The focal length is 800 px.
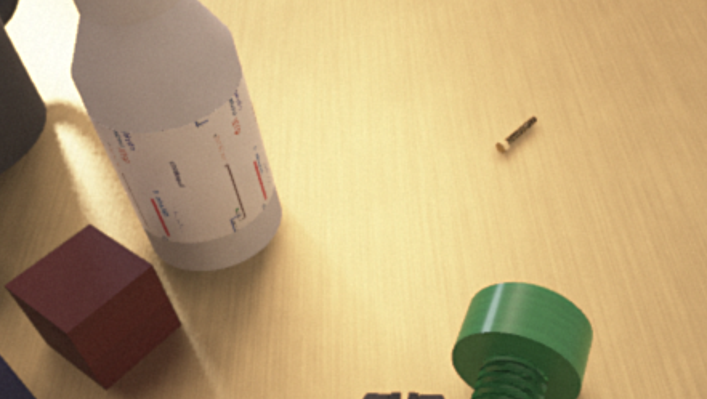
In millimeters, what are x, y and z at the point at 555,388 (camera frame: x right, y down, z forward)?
(57, 53, 217)

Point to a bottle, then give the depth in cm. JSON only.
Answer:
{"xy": [169, 101], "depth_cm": 23.9}

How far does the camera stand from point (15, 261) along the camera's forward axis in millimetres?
305

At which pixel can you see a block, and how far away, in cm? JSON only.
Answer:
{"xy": [96, 305], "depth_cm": 24.4}

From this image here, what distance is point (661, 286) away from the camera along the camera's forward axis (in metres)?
0.256

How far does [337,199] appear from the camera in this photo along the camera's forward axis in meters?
0.306

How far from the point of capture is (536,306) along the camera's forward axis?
0.696 feet

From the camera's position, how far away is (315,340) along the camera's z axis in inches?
10.29

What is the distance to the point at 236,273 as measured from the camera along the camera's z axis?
28.7 cm

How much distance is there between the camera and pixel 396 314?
26.4 cm

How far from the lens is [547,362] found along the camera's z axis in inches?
8.27

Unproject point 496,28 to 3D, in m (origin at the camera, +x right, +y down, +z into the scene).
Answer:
(0.067, -0.081, 0.375)
